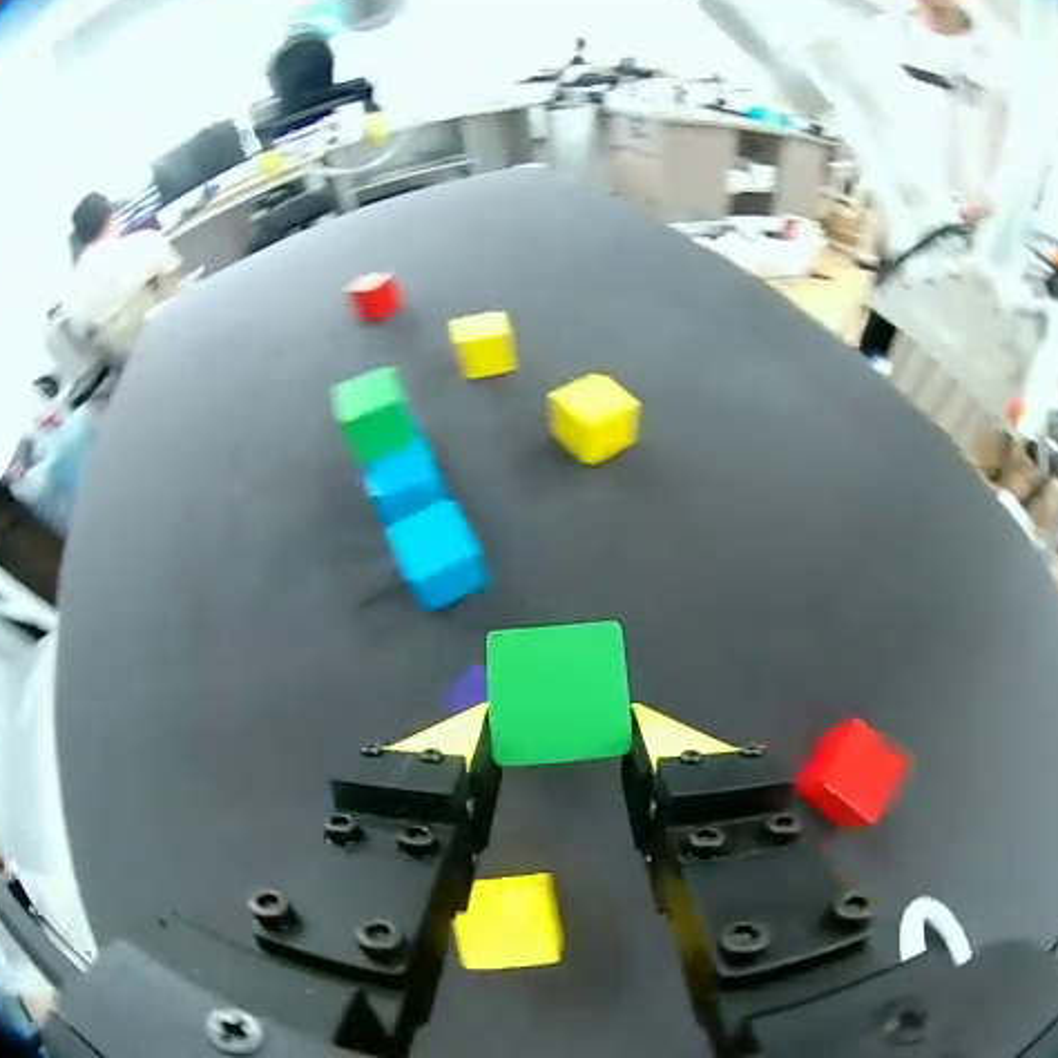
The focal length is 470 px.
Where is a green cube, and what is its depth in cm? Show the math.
Pixel: (559, 693)
Endpoints: (487, 700), (627, 688)
Size in pixels = √((627 − 487)² + (700 − 688)²) = 141 px
Real size ≈ 3.1 cm
Depth = focal length × real size / size in pixels = 470 × 3.1 / 141 = 10.3 cm
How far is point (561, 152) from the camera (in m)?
1.99
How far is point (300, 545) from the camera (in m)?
0.23
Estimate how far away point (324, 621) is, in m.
0.20
